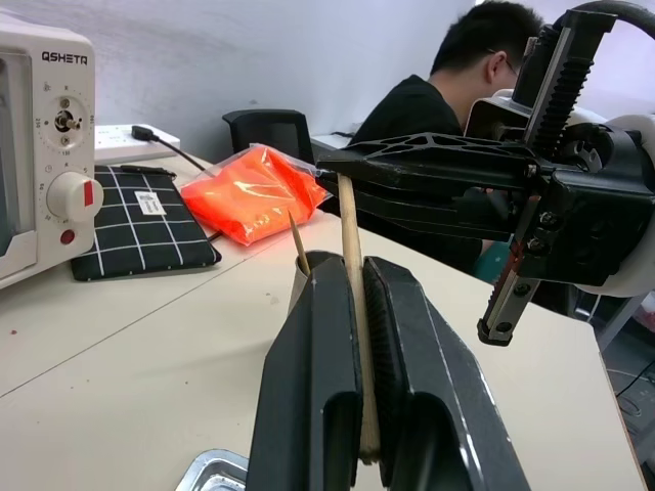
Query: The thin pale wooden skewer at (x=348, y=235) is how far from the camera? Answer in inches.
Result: The thin pale wooden skewer at (x=348, y=235) sits 4.3 inches from the camera.
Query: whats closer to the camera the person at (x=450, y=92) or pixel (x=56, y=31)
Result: Measured from the camera, the closer of the person at (x=450, y=92) and pixel (x=56, y=31) is pixel (x=56, y=31).
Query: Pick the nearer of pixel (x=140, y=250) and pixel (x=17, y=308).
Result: Between pixel (x=140, y=250) and pixel (x=17, y=308), the lens is nearest to pixel (x=17, y=308).
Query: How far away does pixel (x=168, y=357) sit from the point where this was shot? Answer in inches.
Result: The distance between the camera and pixel (x=168, y=357) comes out to 12.0 inches.
